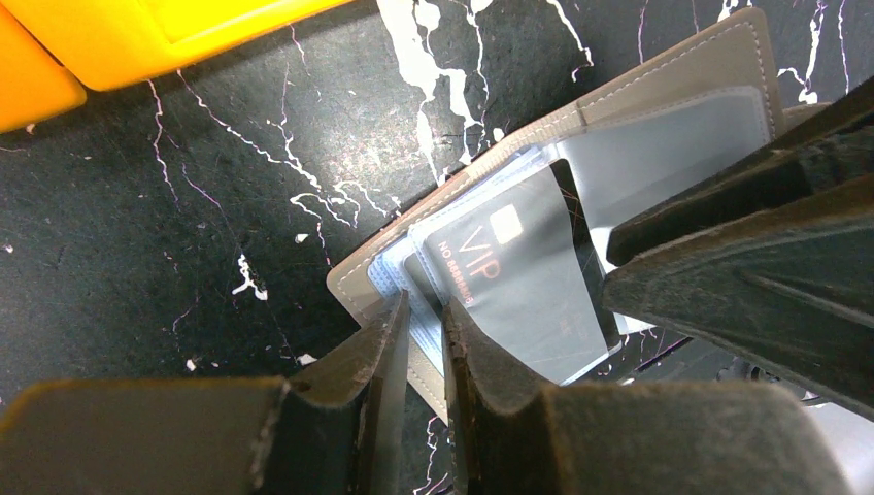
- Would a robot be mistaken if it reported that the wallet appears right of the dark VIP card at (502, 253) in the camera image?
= no
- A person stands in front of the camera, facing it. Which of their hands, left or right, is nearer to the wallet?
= left
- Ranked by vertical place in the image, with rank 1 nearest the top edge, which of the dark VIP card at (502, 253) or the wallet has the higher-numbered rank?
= the dark VIP card
